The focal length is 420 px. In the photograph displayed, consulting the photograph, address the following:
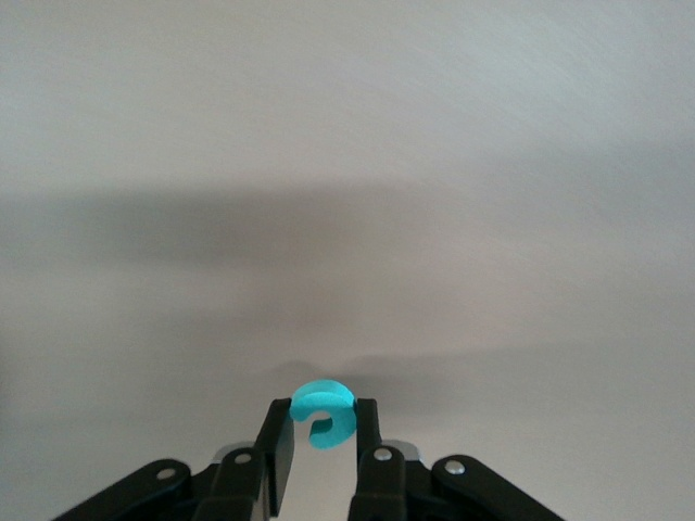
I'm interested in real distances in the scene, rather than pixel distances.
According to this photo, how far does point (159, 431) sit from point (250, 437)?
0.041 metres

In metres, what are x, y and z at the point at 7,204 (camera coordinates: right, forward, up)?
(-0.130, 0.158, 0.023)

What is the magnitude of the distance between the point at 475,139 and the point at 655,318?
0.110 meters

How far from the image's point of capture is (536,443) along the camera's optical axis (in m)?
0.192

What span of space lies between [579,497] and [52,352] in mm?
248

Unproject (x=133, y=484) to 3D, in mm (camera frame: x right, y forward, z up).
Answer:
(-54, 104, -55)

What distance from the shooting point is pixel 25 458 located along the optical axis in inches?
7.41

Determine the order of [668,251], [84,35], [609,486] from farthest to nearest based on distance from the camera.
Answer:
[609,486] → [668,251] → [84,35]

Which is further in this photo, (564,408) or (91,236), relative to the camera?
(564,408)

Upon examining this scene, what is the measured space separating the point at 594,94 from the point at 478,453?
0.157 meters

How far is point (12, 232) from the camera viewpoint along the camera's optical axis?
0.161 metres

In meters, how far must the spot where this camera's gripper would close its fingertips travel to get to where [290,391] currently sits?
0.025

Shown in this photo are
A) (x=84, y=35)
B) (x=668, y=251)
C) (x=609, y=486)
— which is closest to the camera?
(x=84, y=35)

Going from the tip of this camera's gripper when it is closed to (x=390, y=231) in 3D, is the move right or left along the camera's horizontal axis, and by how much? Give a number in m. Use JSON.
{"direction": "right", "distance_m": 0.026}

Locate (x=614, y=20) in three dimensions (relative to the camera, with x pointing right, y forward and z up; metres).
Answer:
(0.091, 0.145, 0.085)

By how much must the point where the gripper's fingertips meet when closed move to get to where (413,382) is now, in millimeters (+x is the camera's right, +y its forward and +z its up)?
(37, 18, 11)

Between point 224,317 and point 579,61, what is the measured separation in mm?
164

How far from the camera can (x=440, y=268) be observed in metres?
0.168

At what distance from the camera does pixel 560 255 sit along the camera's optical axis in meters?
0.168

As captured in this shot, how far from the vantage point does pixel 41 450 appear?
187 millimetres

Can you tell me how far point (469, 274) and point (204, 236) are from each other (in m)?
0.105

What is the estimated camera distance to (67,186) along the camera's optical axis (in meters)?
0.156

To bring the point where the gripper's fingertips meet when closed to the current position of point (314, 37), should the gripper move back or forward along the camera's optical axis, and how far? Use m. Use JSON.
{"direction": "back", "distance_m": 0.020}

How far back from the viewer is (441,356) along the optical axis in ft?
0.586

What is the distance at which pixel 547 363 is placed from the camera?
18.1 centimetres

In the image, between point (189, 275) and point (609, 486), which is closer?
point (189, 275)

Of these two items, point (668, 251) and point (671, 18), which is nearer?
point (671, 18)
